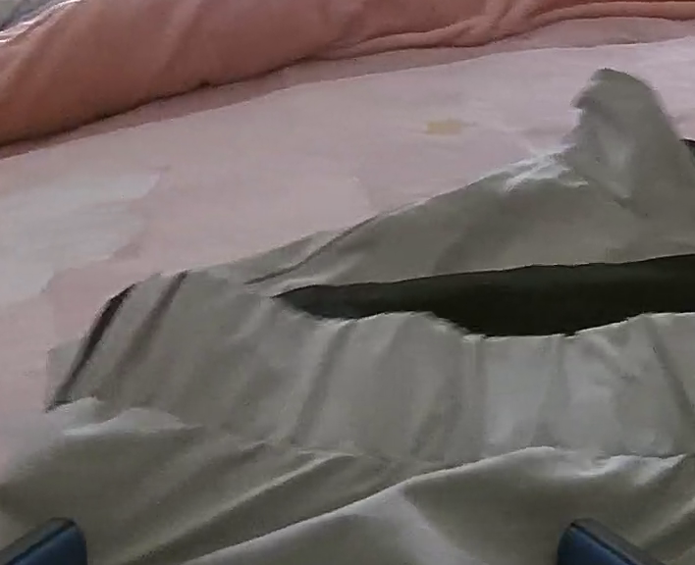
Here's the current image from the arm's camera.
Q: Identify whichever of the spot at pixel 102,95 and the spot at pixel 544,471 lies farther from the camera.
A: the spot at pixel 102,95
Q: I'm wondering how far the spot at pixel 20,311 is from the spot at pixel 102,95.
A: about 39.6 cm
Q: From where the camera stands, is the spot at pixel 425,43 or the spot at pixel 645,520 closer?
A: the spot at pixel 645,520
Q: Depth of the spot at pixel 387,103 from the viewer?
A: about 51.9 cm
